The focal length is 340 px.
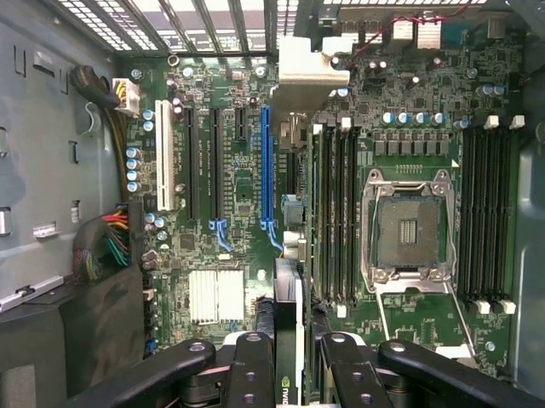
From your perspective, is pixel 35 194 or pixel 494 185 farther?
pixel 494 185

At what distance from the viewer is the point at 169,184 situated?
0.27 m

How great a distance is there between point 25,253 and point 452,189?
0.30 m

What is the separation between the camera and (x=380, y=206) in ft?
0.90

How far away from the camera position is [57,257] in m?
0.20

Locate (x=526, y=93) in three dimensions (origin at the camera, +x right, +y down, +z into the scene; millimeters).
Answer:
(202, -90, 262)

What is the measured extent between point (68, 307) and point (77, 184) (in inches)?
3.42

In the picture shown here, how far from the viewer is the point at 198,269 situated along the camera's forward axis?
27.9 cm

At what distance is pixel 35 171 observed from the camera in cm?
18.1

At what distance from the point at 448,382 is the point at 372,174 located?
8.10 inches

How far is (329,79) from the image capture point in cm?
11.1

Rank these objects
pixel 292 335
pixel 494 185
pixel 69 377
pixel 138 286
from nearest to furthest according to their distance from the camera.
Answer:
pixel 292 335
pixel 69 377
pixel 138 286
pixel 494 185

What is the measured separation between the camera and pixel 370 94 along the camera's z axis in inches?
10.60

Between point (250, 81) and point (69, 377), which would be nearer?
point (69, 377)

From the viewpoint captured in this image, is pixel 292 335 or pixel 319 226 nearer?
pixel 292 335

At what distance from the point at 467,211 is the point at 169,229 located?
246mm

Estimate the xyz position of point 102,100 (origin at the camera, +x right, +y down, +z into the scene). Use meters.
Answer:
(-0.110, -0.070, 0.217)

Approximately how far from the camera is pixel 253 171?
274 millimetres

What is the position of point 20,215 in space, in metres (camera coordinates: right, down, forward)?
(-0.129, 0.004, 0.170)

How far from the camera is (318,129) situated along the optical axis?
25.1 centimetres

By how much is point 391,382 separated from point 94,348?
0.17 m

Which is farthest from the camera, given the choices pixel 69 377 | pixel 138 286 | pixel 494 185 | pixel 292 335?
pixel 494 185

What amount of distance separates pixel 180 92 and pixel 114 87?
0.05 m
